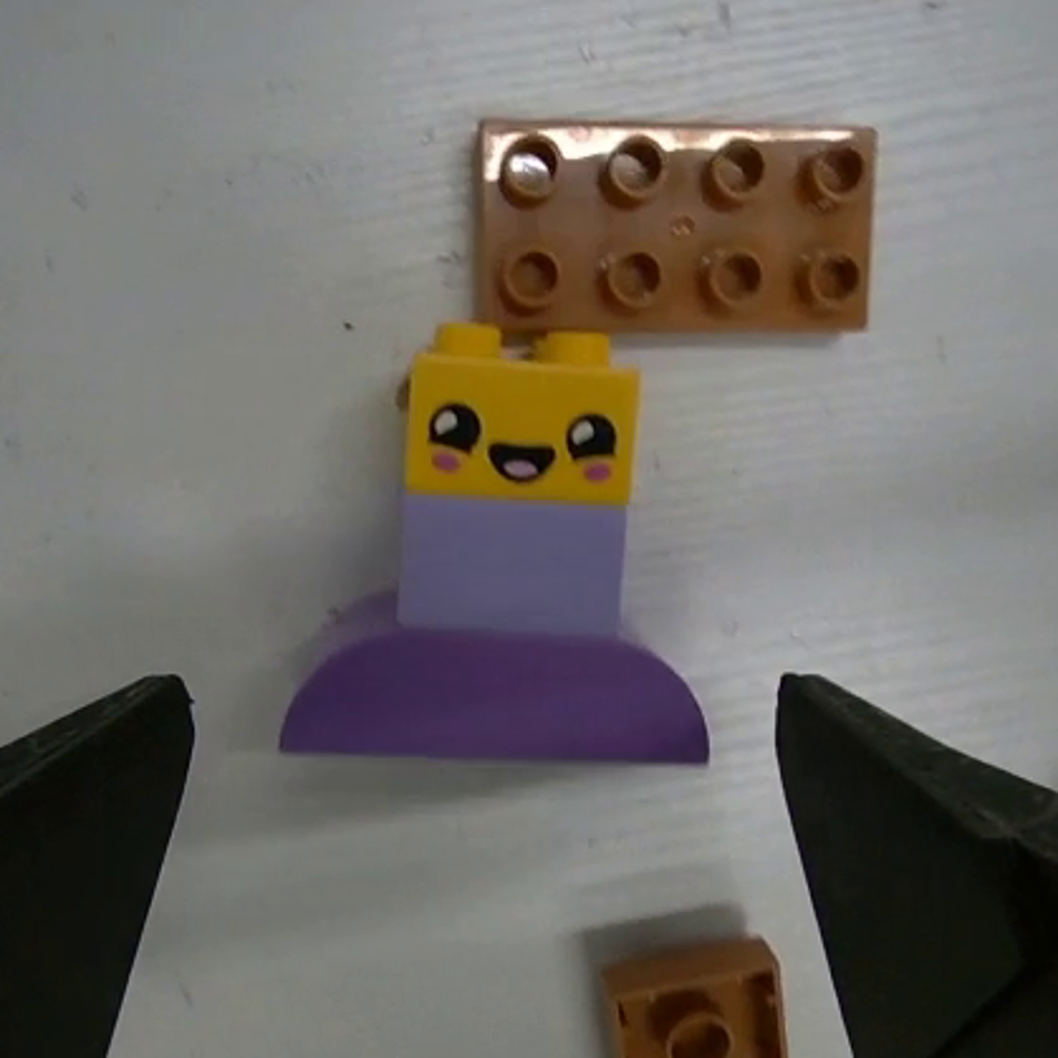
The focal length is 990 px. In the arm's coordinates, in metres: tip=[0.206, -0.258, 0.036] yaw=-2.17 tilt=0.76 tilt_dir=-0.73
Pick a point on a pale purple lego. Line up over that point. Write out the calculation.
Pale purple lego: at (488, 564)
Spot straight below the gripper: (476, 697)
Error right in the image ~ 0.001 m
Error up in the image ~ 0.021 m
Image right, in the arm's axes = (cos(yaw), sin(yaw)) = (cos(-2.17), sin(-2.17)) = (-0.564, -0.826)
Image up, in the arm's axes = (-sin(yaw), cos(yaw)) = (0.826, -0.564)
Move = error right * image right + error up * image up = 0.001 * (-0.564, -0.826) + 0.021 * (0.826, -0.564) = (0.017, -0.013) m
Target = tip + move = (0.206, -0.258) + (0.017, -0.013) = (0.223, -0.271) m
Distance to move = sqrt(0.017**2 + (-0.013)**2) = 0.021 m
Already lined up (within 0.02 m)? 0.021 >= 0.02, so no
